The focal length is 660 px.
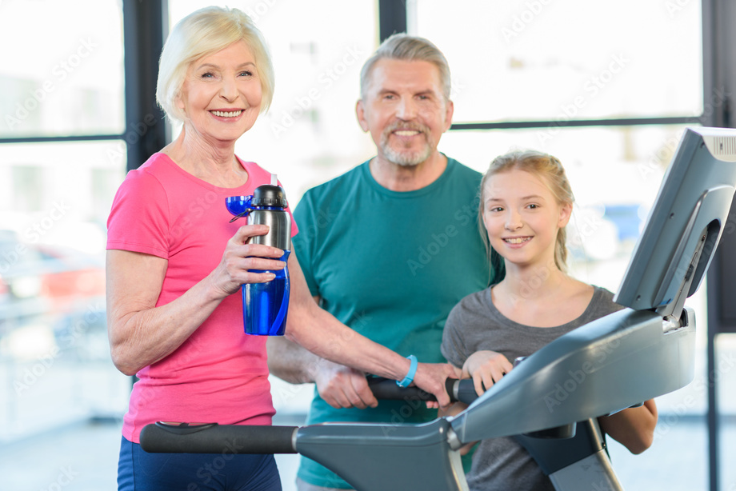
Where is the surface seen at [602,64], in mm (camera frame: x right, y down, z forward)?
(860, -666, 2431)

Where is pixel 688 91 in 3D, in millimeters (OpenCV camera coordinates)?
(1160, -557, 2395)

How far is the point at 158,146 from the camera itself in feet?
8.41

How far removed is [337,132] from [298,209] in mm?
866

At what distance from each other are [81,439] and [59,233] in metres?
2.84

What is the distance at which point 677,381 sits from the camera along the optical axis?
3.07ft

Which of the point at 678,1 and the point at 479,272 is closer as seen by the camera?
the point at 479,272

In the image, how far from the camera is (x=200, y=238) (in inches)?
47.0

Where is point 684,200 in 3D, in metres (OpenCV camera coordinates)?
(0.41, -0.06, 0.85)

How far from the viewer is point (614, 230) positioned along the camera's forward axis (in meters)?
2.44

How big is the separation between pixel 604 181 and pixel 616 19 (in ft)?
1.96

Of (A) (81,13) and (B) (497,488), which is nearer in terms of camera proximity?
(B) (497,488)

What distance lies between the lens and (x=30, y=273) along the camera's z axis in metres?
3.02

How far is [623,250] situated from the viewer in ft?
8.04

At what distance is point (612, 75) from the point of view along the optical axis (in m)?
2.42

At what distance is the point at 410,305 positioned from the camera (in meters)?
1.68

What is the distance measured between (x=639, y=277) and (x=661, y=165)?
1.73 m

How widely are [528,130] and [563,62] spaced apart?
11.6 inches

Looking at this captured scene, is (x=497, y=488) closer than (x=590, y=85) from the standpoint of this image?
Yes

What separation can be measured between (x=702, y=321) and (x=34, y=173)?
8.66ft

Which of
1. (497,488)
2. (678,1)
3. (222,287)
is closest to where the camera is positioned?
(222,287)

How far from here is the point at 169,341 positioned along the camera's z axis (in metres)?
1.12

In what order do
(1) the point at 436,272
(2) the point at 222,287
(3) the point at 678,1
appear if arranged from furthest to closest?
(3) the point at 678,1 → (1) the point at 436,272 → (2) the point at 222,287
